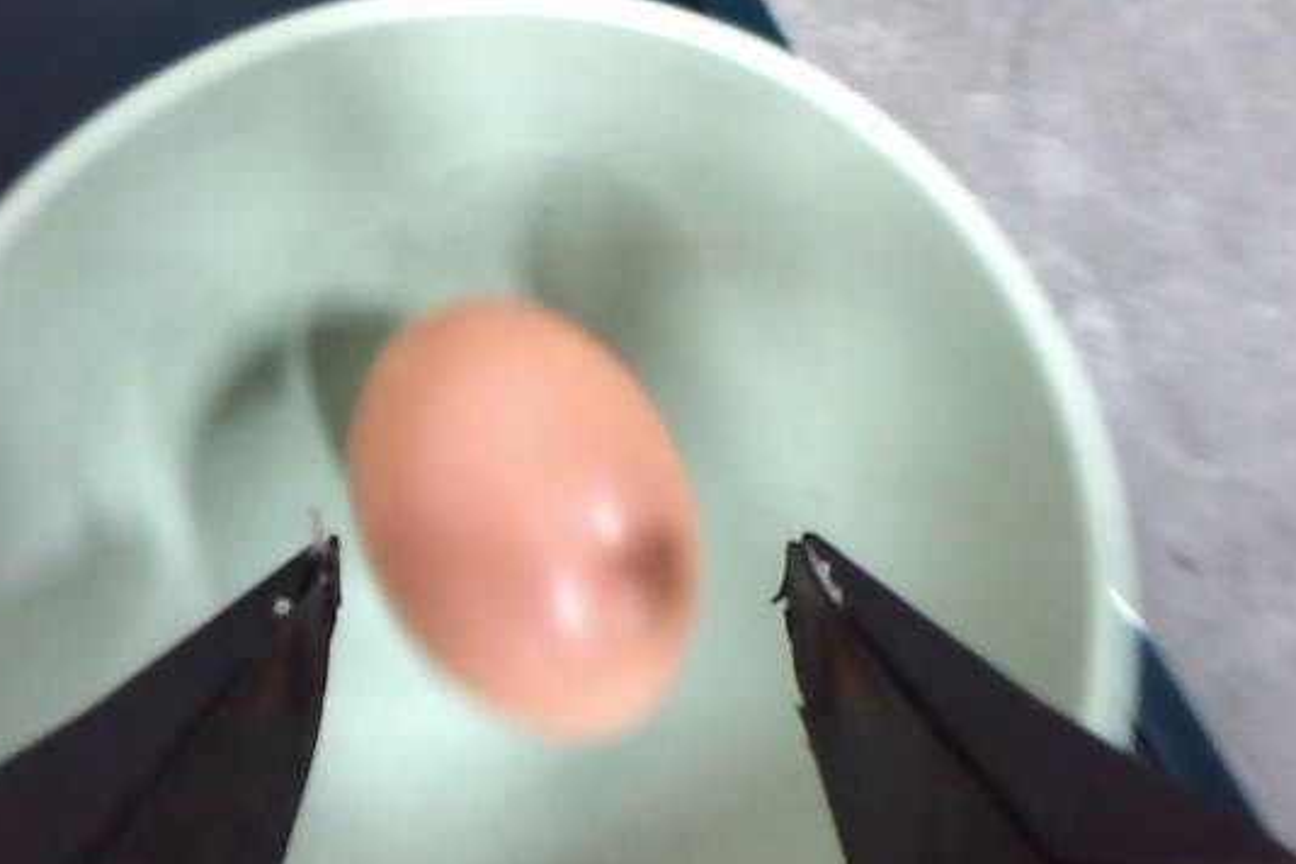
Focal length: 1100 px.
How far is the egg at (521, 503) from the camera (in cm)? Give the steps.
Physical span ~ 5.8 cm
Edges: (428, 316), (632, 725)
Apparent span = sqrt((632 - 428)**2 + (725 - 316)**2) = 457 px
Distance = focal length * physical span / apparent span = 1100 * 5.8 / 457 = 14.0 cm
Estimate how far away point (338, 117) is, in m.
0.130
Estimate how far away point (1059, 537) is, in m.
0.129
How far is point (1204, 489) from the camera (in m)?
0.202
